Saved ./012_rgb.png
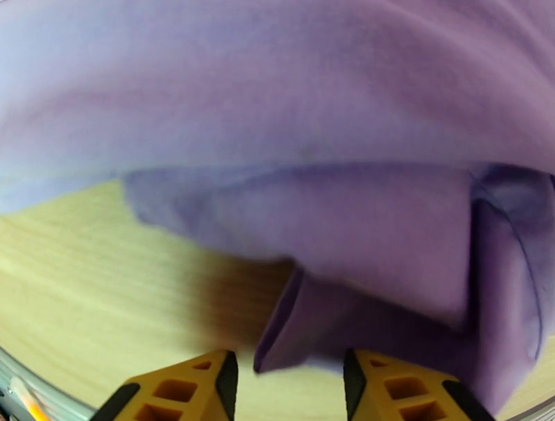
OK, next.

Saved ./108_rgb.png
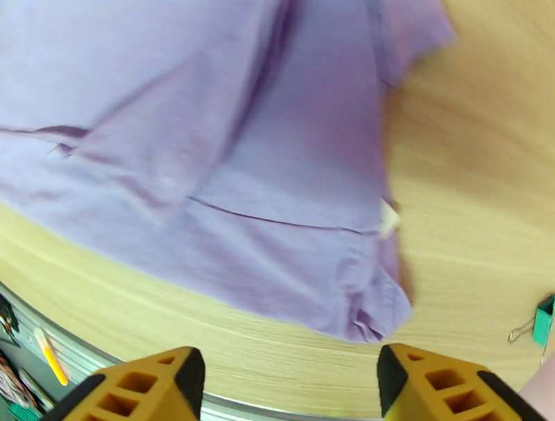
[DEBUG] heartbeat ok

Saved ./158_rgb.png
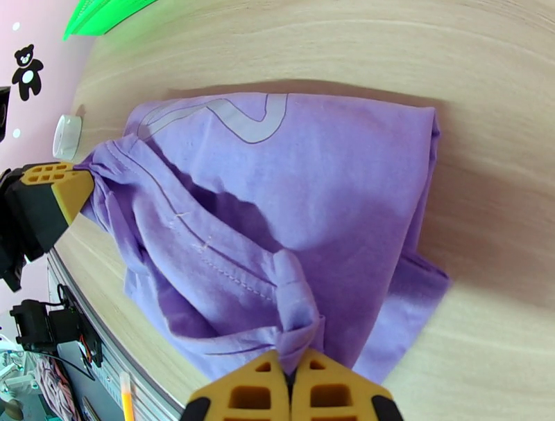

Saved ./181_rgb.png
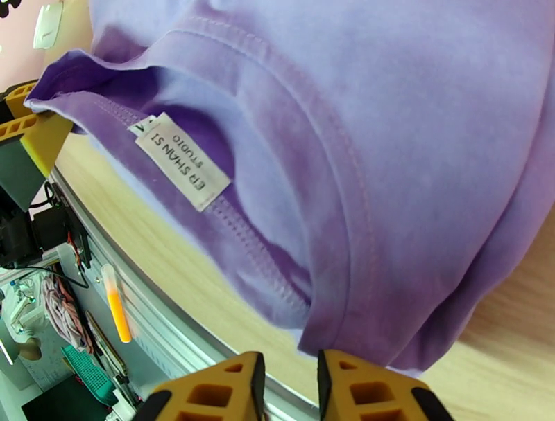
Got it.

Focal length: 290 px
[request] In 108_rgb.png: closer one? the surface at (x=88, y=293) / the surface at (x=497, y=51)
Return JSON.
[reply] {"answer": "surface at (x=497, y=51)"}
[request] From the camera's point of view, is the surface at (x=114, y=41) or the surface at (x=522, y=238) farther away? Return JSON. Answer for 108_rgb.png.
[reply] {"answer": "surface at (x=522, y=238)"}
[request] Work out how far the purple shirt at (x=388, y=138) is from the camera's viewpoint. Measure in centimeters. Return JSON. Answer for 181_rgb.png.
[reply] {"answer_cm": 6.9}
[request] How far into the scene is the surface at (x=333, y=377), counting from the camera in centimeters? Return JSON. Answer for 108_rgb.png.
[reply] {"answer_cm": 21.1}
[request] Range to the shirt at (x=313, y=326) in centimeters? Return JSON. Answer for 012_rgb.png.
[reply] {"answer_cm": 8.0}
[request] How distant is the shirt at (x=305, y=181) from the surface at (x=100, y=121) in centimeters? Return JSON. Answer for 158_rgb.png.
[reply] {"answer_cm": 40.0}
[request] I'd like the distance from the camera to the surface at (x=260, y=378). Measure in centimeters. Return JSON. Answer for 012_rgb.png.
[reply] {"answer_cm": 10.1}
